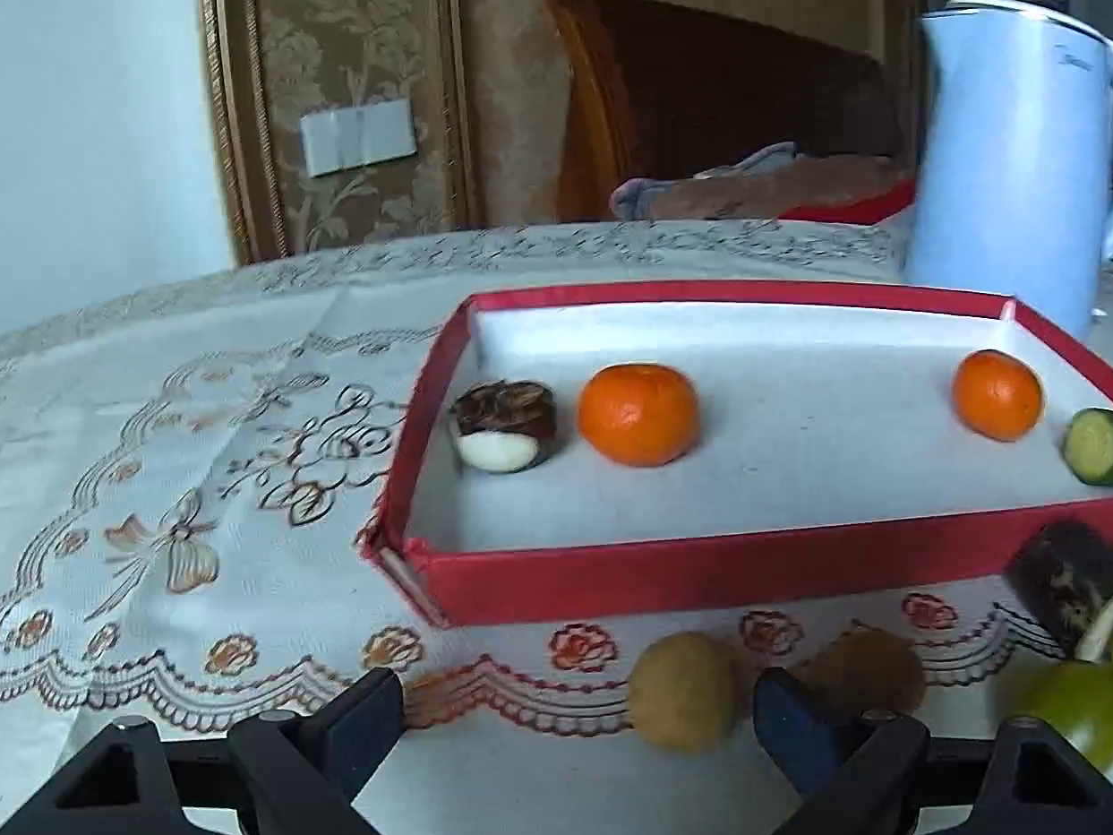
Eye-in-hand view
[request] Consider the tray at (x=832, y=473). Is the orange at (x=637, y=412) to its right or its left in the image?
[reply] left
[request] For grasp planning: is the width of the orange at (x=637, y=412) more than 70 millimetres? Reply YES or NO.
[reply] NO.
